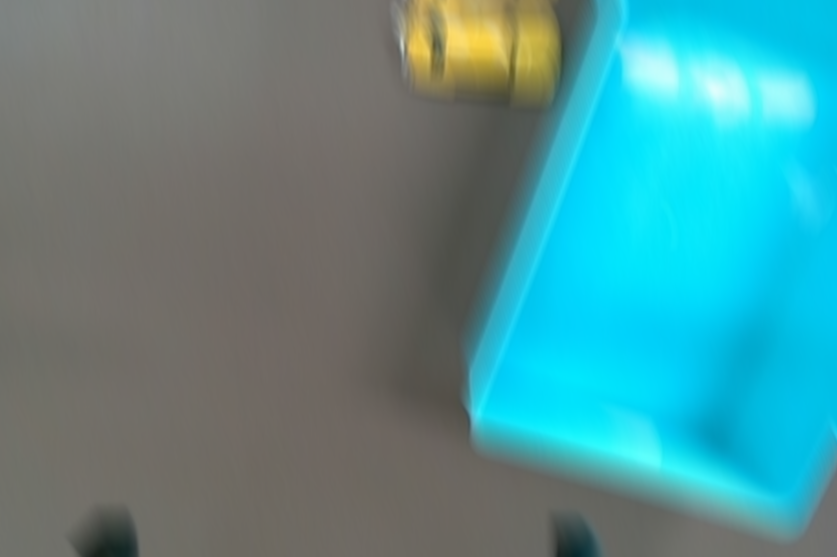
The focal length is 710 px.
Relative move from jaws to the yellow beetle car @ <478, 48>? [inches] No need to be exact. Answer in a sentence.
Relative to the jaws and in their own frame, the yellow beetle car @ <478, 48> is 3 in to the right, 7 in up and 13 in forward.

